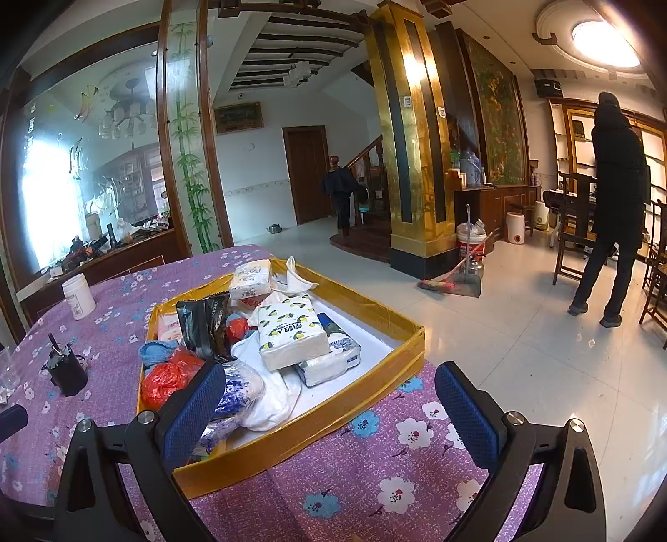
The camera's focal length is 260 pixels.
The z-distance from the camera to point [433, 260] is 209.3cm.
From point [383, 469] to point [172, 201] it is 141.2cm.
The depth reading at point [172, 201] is 110.5cm.
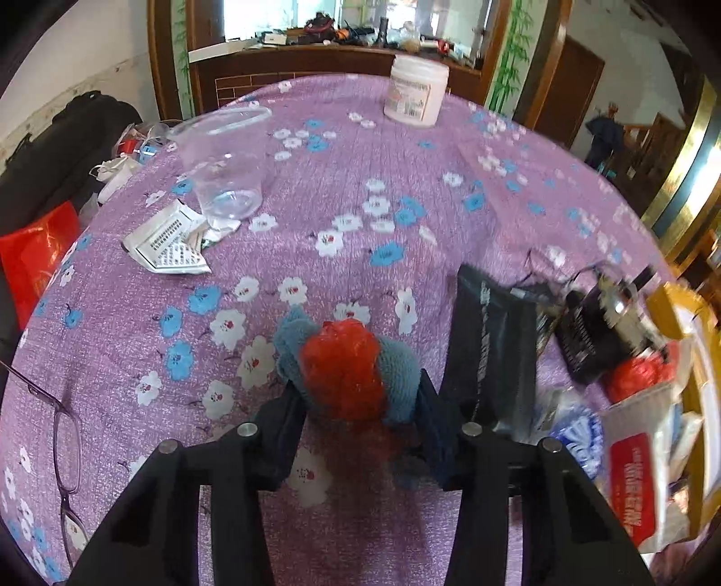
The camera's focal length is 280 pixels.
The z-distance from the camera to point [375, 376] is 10.0cm.
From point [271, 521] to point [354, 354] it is 9.0cm.
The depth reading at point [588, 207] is 31.5cm.
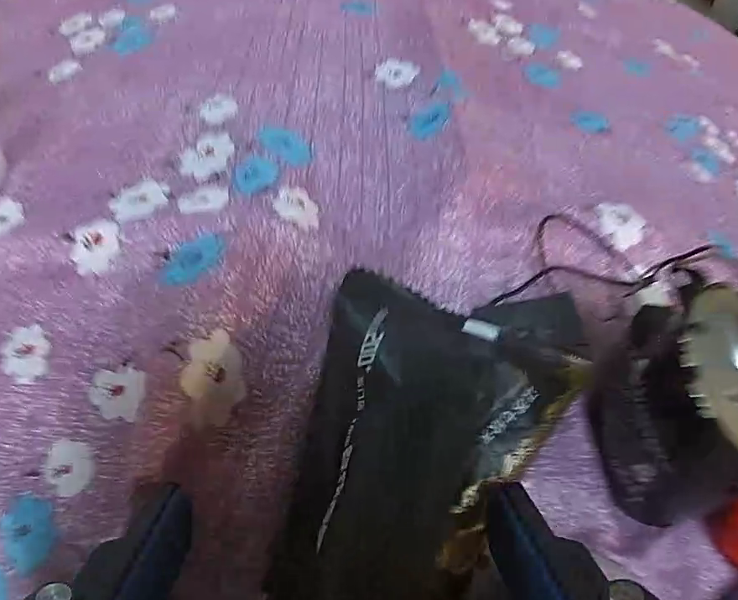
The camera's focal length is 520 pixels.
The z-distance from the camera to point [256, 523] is 12.2cm.
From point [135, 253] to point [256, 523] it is 9.9cm.
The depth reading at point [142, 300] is 15.2cm.
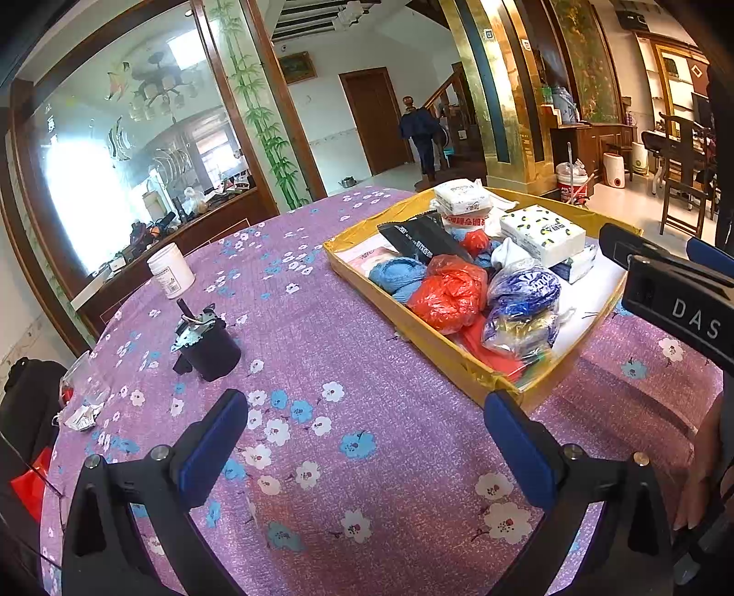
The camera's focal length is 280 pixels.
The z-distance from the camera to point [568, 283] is 20.9cm.
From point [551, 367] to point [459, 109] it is 388.6cm.
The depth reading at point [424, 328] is 18.6cm.
